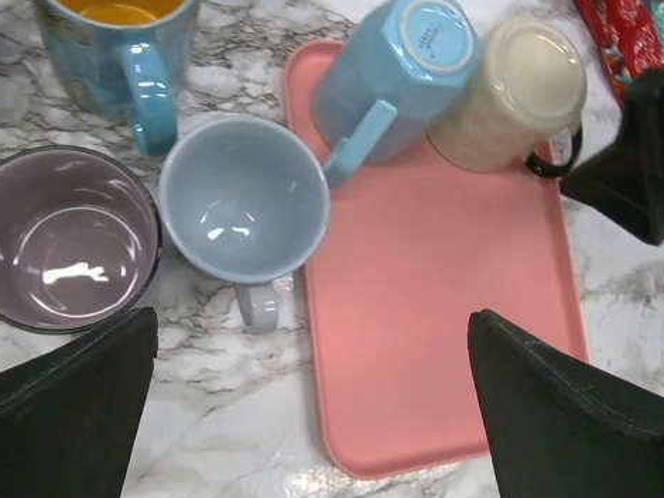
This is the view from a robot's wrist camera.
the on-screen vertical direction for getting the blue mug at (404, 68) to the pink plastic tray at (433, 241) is down
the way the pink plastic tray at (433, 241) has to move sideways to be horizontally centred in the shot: left.
